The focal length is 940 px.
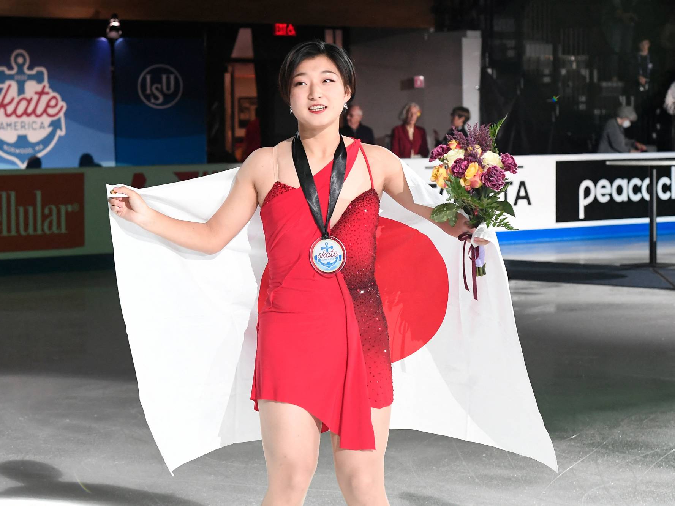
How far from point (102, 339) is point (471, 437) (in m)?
4.74

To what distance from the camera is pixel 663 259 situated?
12156 mm

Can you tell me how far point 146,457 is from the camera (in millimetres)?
4658

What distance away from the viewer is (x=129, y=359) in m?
6.86

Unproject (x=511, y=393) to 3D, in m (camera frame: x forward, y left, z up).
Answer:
(3.31, -0.61, -0.49)

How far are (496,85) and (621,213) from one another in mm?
5163

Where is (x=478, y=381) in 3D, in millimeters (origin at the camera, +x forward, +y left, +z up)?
(3372, -503, -461)

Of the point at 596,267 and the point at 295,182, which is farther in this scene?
the point at 596,267

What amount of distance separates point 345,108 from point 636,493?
2157 millimetres

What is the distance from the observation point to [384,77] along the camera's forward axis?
19.3 m

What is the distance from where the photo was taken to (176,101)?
59.0ft

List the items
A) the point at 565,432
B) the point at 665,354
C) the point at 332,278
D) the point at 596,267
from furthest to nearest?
1. the point at 596,267
2. the point at 665,354
3. the point at 565,432
4. the point at 332,278

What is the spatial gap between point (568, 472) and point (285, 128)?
49.8 feet

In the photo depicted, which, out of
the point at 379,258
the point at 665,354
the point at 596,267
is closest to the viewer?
the point at 379,258

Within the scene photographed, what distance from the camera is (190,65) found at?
17996 mm

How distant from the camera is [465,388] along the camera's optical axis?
11.2 feet

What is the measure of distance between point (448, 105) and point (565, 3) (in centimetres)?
333

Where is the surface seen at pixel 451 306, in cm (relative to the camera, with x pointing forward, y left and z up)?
(336, -41, -19)

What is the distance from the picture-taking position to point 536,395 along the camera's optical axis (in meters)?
5.62

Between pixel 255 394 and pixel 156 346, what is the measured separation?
0.61m

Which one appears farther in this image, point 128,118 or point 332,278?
point 128,118

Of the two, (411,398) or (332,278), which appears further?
(411,398)

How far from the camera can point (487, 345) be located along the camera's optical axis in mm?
3302
